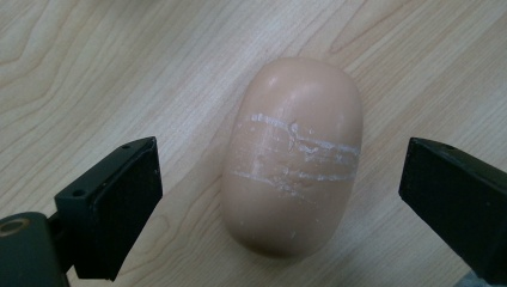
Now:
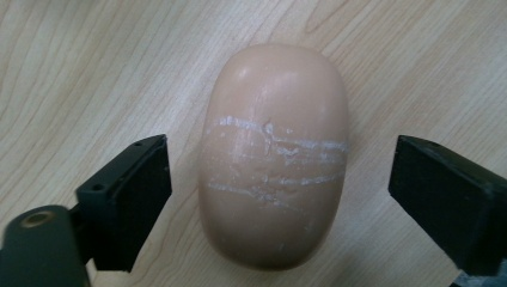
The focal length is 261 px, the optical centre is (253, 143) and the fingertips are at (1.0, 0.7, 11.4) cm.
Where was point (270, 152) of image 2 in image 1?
[293, 148]
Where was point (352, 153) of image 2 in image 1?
[362, 162]
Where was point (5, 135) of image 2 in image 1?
[53, 112]
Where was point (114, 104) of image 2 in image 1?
[154, 95]
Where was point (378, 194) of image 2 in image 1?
[382, 202]
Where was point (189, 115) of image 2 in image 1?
[219, 112]
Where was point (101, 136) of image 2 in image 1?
[138, 122]
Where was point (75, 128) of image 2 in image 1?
[117, 112]
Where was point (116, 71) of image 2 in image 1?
[160, 66]
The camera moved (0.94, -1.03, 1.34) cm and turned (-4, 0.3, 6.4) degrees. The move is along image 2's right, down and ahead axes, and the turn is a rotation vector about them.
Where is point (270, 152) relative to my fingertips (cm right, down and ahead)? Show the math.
Same point in image 1: (293, 148)
Lens distortion: small
With the camera's turn undone = (293, 148) rotated by (4, -0.3, -6.4) degrees = (291, 125)
Shift in y = 125 - 152 = -27 px
Pixels from centre = 125 - 143 = -18 px
Depth = (focal length * move down - pixels from centre * move ahead) / shift = (261 * (-1.03) - (-18) * 1.34) / (-27) = (-268.83 - (-24.12)) / (-27) = -244.71 / (-27) = 9.1 cm
Right of the camera = (x - centre x) * depth / focal length = (270 - 253) * 9.1 / 261 = 0.6 cm
Down from the camera = (y - centre y) * depth / focal length = (152 - 143) * 9.1 / 261 = 0.3 cm
From the fingertips = (right, down, depth) - fingertips = (0.6, 0.3, 9.1) - (1.0, 0.7, 11.4) = (-0.4, -0.4, -2.3) cm
Is that point where the fingertips would close? maybe
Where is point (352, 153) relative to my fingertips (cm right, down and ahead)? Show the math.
Same point in image 1: (362, 162)
Lens distortion: small
With the camera's turn undone = (362, 162) rotated by (4, -0.3, -6.4) degrees = (361, 132)
Shift in y = 132 - 153 = -21 px
Pixels from centre = 132 - 143 = -11 px
Depth = (focal length * move down - pixels from centre * move ahead) / shift = (261 * (-1.03) - (-11) * 1.34) / (-21) = (-268.83 - (-14.74)) / (-21) = -254.09 / (-21) = 12.1 cm
Right of the camera = (x - centre x) * depth / focal length = (352 - 253) * 12.1 / 261 = 4.6 cm
Down from the camera = (y - centre y) * depth / focal length = (153 - 143) * 12.1 / 261 = 0.5 cm
From the fingertips = (right, down, depth) - fingertips = (4.6, 0.5, 12.1) - (1.0, 0.7, 11.4) = (3.6, -0.2, 0.7) cm
Is that point where the fingertips would close? maybe
